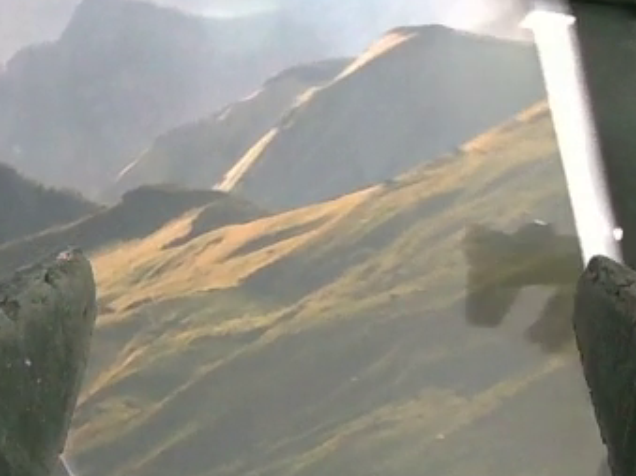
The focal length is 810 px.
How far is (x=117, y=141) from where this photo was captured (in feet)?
1.150

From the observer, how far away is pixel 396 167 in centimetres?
30.8

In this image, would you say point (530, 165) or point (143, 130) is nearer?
point (530, 165)

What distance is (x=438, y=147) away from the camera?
303mm

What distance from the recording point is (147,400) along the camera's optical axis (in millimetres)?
336

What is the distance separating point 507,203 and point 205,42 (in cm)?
14.3

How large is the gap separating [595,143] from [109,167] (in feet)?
0.655

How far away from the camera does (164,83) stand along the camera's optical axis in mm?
344

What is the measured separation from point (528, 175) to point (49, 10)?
22.8 cm

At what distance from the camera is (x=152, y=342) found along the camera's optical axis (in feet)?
1.107

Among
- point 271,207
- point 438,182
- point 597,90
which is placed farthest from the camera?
point 271,207

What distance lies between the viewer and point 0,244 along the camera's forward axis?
370mm

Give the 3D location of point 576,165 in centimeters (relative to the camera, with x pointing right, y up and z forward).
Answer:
(9.3, 2.6, 28.5)

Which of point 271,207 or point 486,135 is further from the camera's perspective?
point 271,207

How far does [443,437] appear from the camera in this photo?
0.300 metres

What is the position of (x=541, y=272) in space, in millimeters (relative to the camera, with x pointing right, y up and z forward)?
(80, -12, 289)

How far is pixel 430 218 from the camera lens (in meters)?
0.303

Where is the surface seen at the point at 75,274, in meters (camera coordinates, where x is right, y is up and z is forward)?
(-0.042, -0.006, 0.143)

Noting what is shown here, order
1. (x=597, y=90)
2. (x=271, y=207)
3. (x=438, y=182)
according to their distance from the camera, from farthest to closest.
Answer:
1. (x=271, y=207)
2. (x=438, y=182)
3. (x=597, y=90)

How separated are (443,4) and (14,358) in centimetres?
23.4

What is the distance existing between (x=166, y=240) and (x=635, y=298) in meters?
0.245

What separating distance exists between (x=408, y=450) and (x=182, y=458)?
9.1 cm
